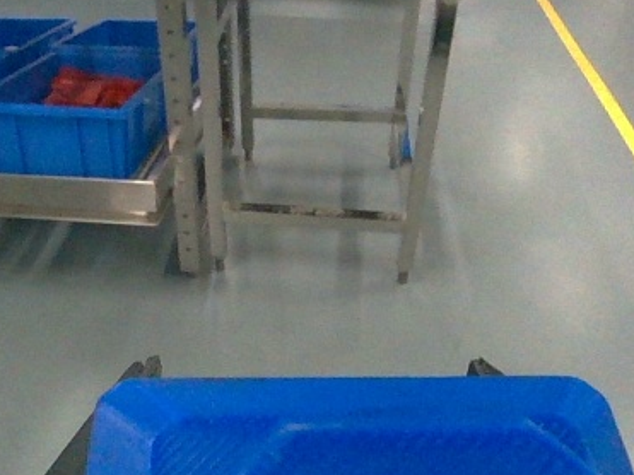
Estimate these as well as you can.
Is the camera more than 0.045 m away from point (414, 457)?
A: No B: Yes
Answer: B
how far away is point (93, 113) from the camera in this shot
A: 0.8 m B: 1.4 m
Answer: B
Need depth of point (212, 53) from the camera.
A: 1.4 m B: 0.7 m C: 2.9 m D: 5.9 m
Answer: A
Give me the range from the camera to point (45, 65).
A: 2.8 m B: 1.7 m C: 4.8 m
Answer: B
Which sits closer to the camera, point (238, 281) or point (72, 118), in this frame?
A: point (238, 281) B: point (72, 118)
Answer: B
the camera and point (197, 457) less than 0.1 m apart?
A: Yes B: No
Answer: A
